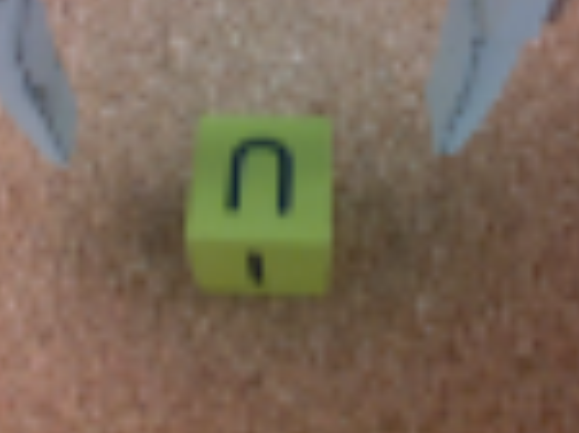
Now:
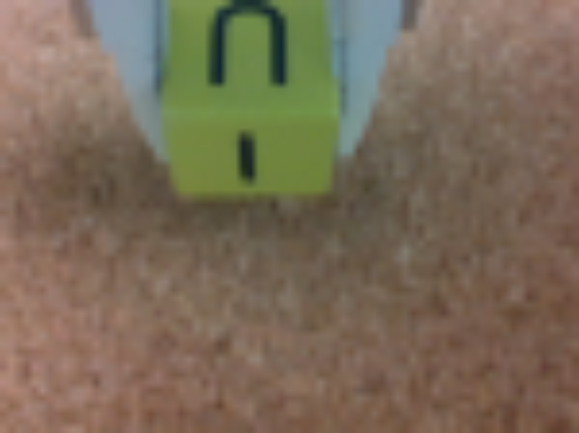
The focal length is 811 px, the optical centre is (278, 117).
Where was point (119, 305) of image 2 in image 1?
[165, 342]
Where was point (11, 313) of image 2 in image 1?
[72, 346]
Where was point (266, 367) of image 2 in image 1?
[293, 404]
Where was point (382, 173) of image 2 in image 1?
[405, 228]
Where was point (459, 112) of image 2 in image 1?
[479, 171]
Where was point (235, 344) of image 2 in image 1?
[266, 381]
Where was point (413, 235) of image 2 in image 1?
[430, 287]
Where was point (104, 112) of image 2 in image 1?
[157, 165]
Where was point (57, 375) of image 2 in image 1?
[111, 403]
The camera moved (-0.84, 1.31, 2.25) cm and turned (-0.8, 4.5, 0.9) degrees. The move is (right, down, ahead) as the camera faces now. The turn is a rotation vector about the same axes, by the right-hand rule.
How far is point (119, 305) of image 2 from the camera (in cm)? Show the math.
In image 1: (165, 342)
Lens distortion: small
Without the rotation = (165, 342) rotated by (0.8, -4.5, -0.9) degrees = (103, 335)
Disparity in y = 335 - 305 = 30 px
Pixels from centre = 335 - 117 = 218 px
Depth = (focal length × move down - pixels from centre × move ahead) / disparity = (811 × 1.31 - 218 × 2.25) / 30 = (1062.41 - 490.5) / 30 = 571.91 / 30 = 19.1 cm
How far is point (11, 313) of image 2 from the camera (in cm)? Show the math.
In image 1: (72, 346)
Lens distortion: small
Without the rotation = (72, 346) rotated by (0.8, -4.5, -0.9) degrees = (7, 343)
Disparity in y = 343 - 313 = 30 px
Pixels from centre = 343 - 117 = 226 px
Depth = (focal length × move down - pixels from centre × move ahead) / disparity = (811 × 1.31 - 226 × 2.25) / 30 = (1062.41 - 508.5) / 30 = 553.91 / 30 = 18.5 cm
